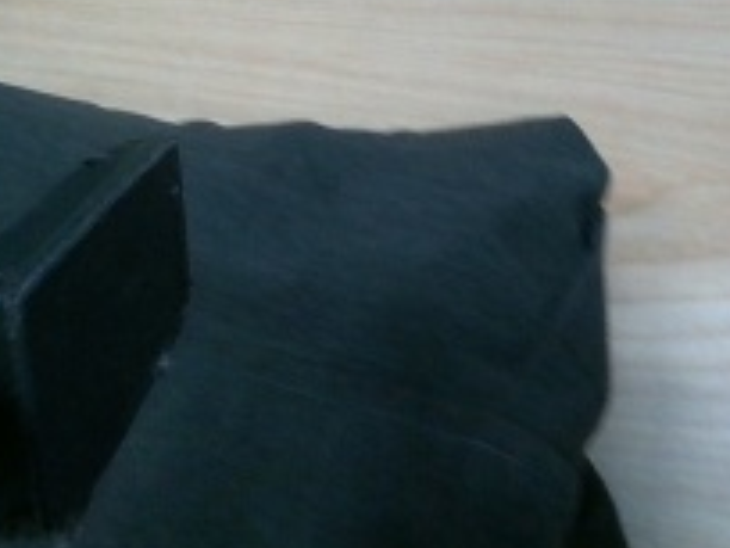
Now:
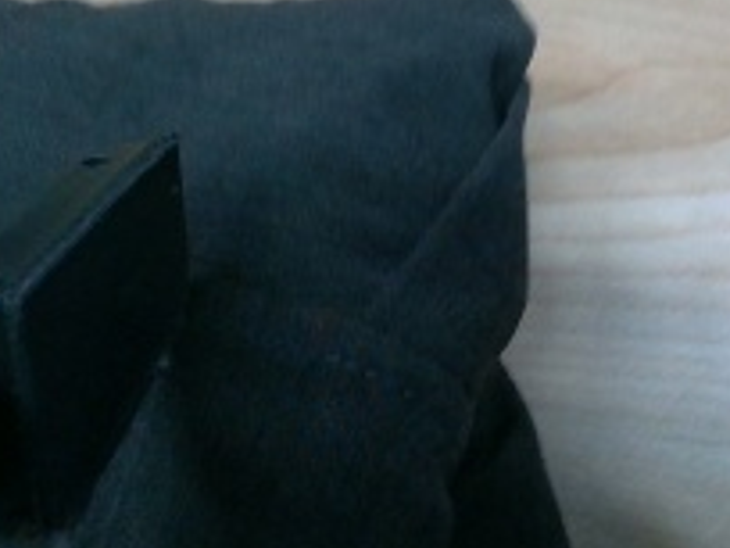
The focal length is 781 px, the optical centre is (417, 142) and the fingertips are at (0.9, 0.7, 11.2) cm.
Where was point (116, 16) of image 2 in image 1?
[248, 139]
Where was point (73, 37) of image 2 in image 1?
[219, 161]
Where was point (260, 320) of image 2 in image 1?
[416, 412]
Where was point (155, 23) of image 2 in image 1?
[285, 148]
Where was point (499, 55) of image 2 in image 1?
[583, 192]
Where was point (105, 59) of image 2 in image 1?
[248, 181]
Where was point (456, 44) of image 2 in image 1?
[549, 182]
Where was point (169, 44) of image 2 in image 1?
[300, 169]
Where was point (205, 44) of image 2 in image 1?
[332, 170]
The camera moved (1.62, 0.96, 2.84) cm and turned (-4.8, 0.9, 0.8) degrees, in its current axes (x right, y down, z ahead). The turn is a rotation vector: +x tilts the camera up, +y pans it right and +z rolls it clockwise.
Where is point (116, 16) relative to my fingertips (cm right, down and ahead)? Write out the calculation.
In image 1: (248, 139)
Lens distortion: small
With the camera's turn undone = (248, 139) rotated by (4.8, -0.9, -0.8) degrees = (234, 76)
Disparity in x = 234 - 116 = 118 px
Pixels from centre = 234 - 417 = -183 px
Depth = (focal length * move right - pixels from centre * move ahead) / disparity = (781 * 1.62 - (-183) * 2.84) / 118 = (1265.22 - (-519.72)) / 118 = 1784.94 / 118 = 15.1 cm
Right of the camera = (x - centre x) * depth / focal length = (116 - 417) * 15.1 / 781 = -5.8 cm
Down from the camera = (y - centre y) * depth / focal length = (16 - 142) * 15.1 / 781 = -2.4 cm
From the fingertips = (right, down, depth) - fingertips = (-5.8, -2.4, 15.1) - (0.9, 0.7, 11.2) = (-6.7, -3.1, 3.9) cm
Between the fingers? no
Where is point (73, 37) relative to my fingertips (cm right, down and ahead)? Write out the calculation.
In image 1: (219, 161)
Lens distortion: small
With the camera's turn undone = (219, 161) rotated by (4.8, -0.9, -0.8) degrees = (205, 98)
Disparity in x = 205 - 73 = 132 px
Pixels from centre = 205 - 417 = -212 px
Depth = (focal length * move right - pixels from centre * move ahead) / disparity = (781 * 1.62 - (-212) * 2.84) / 132 = (1265.22 - (-602.08)) / 132 = 1867.3 / 132 = 14.1 cm
Right of the camera = (x - centre x) * depth / focal length = (73 - 417) * 14.1 / 781 = -6.2 cm
Down from the camera = (y - centre y) * depth / focal length = (37 - 142) * 14.1 / 781 = -1.9 cm
From the fingertips = (right, down, depth) - fingertips = (-6.2, -1.9, 14.1) - (0.9, 0.7, 11.2) = (-7.1, -2.6, 2.9) cm
Between the fingers? no
